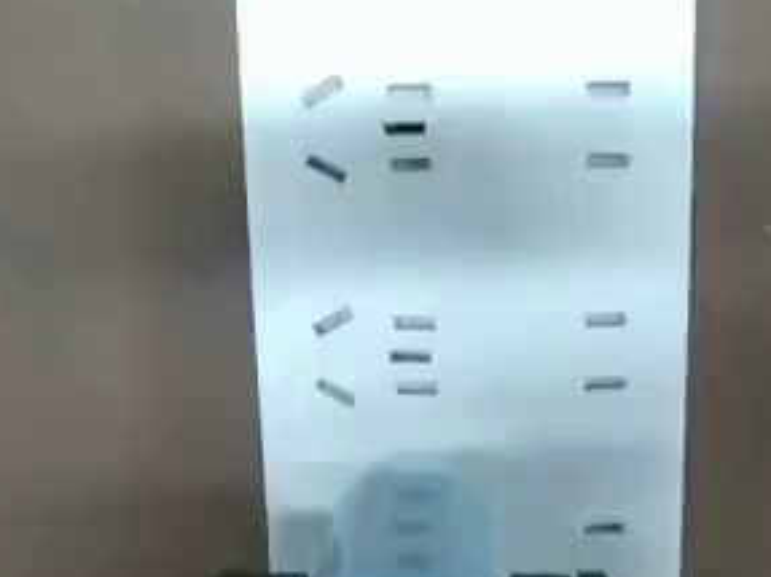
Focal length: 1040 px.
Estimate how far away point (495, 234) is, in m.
0.185
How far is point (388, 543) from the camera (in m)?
0.144
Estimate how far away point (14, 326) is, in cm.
20.9
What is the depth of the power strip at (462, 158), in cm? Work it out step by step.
True size ~ 7.8 cm
Opposite edges: (245, 158), (691, 158)
Size in the image = 691 - 245 = 446 px
Distance from the camera = focal length * true size / size in the image = 1040 * 7.8 / 446 = 18.2 cm
